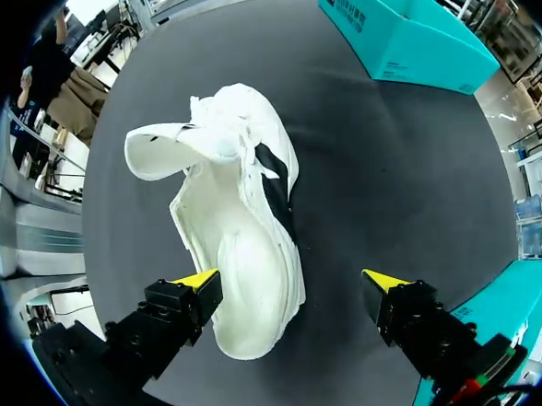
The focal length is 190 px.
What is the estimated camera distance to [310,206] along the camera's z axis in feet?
0.735

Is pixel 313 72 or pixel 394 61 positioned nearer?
pixel 394 61

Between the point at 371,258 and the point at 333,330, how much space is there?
0.103 meters

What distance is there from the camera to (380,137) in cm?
22.5

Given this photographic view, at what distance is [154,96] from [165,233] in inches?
11.17

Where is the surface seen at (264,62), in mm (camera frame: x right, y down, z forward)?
(-19, -248, 276)

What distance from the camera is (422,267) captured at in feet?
0.616

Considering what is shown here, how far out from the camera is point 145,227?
0.252 meters

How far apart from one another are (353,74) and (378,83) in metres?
0.045

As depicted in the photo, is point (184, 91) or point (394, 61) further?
point (184, 91)

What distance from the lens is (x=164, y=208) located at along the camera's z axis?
251 millimetres

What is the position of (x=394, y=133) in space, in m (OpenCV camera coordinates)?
(0.173, -0.100, 0.223)

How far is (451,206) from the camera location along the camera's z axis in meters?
0.192

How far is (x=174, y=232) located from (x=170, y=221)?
0.058 ft

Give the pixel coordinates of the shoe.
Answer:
(232,207)

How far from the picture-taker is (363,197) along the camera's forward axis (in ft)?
0.709

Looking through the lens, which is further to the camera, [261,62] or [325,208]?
[261,62]

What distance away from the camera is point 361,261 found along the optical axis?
0.669ft
